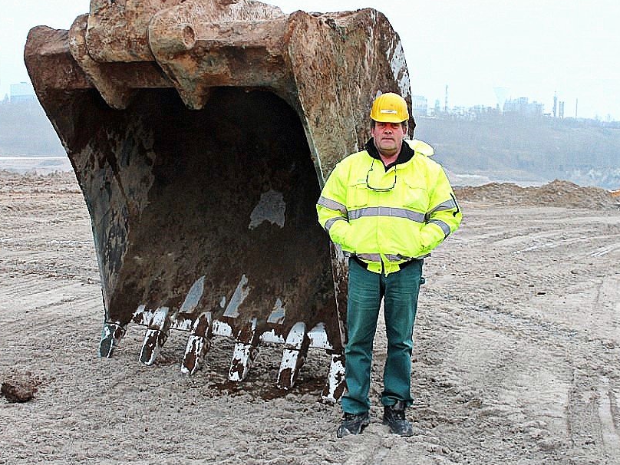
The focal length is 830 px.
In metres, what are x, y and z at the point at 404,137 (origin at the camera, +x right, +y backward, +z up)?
(0.40, -3.44, 0.40)

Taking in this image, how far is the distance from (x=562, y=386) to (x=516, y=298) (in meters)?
2.14

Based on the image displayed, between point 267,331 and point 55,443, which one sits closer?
point 55,443

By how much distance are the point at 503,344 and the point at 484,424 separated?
139 cm

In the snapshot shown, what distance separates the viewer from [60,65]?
3705mm

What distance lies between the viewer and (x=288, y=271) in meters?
4.36

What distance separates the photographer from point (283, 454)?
324cm

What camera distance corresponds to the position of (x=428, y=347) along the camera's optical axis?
15.6ft

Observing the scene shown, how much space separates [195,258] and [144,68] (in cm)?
133

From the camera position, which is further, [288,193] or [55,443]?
[288,193]

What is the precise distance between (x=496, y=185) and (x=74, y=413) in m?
12.0

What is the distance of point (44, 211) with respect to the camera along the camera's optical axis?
10.5 m

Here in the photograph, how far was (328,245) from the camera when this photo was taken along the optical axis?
4.27 m

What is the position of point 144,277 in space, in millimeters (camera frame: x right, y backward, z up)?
(-883, -4423, -240)

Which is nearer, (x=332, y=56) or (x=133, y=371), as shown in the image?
(x=332, y=56)

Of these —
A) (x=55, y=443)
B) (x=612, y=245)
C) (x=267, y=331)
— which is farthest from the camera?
(x=612, y=245)

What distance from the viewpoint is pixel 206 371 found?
4181 millimetres

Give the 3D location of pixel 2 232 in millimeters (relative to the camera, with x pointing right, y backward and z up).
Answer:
(-3245, -8762, 4)

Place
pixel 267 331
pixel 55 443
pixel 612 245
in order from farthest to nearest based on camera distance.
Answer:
pixel 612 245 > pixel 267 331 > pixel 55 443

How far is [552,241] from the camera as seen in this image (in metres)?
9.29

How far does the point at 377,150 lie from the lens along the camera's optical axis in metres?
3.37

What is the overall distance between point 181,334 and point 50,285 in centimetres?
186

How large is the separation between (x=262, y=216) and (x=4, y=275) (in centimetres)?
296
